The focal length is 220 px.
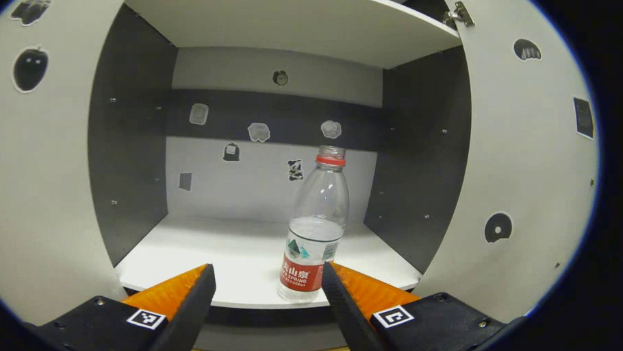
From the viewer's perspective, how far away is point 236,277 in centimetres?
28.0

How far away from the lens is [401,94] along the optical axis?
1.383 ft

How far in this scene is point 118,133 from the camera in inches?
8.14

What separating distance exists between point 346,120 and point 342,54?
6.76 inches

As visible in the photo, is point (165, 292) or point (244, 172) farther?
point (244, 172)

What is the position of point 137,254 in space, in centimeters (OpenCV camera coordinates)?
(-27.0, 15.6, 25.1)

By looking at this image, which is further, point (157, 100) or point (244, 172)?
point (244, 172)

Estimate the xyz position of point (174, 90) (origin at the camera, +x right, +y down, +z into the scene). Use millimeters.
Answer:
(-288, -208, 372)

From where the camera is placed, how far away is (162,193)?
1.298ft

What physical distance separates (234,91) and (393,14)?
0.35m

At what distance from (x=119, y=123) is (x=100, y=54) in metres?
0.12

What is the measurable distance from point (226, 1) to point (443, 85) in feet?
1.21

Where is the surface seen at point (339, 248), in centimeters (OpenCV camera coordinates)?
(6.3, 16.7, 42.2)

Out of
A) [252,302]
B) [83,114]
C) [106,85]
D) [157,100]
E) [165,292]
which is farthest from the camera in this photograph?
[157,100]

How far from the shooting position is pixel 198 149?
0.42 metres

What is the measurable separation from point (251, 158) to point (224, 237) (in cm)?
19.9

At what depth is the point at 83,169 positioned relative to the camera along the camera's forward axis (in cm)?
13.1

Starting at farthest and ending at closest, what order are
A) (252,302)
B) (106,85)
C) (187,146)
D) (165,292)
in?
1. (187,146)
2. (252,302)
3. (106,85)
4. (165,292)

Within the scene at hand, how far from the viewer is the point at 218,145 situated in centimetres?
43.0

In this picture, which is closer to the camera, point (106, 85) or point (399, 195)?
point (106, 85)

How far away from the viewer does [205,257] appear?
31.2cm

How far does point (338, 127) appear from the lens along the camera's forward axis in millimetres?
490

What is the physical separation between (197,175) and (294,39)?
0.39 meters
